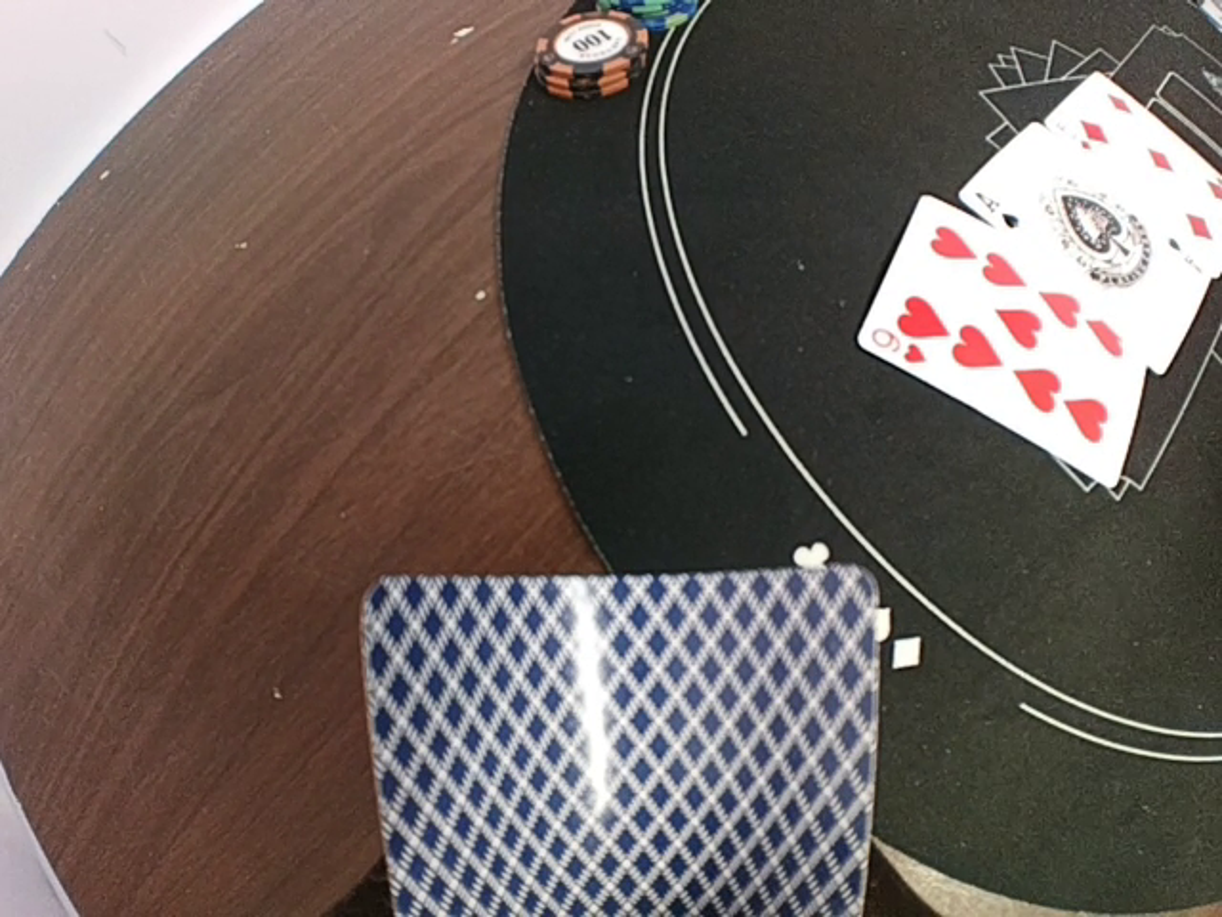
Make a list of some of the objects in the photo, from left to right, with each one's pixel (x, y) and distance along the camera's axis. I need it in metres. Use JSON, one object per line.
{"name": "orange black poker chip", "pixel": [545, 77], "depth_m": 0.194}
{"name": "orange black poker chip", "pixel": [598, 46], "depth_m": 0.191}
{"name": "black poker mat", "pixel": [694, 256], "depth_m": 0.174}
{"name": "white playing card", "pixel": [959, 310], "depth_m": 0.159}
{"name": "white playing card", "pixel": [1075, 216], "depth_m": 0.163}

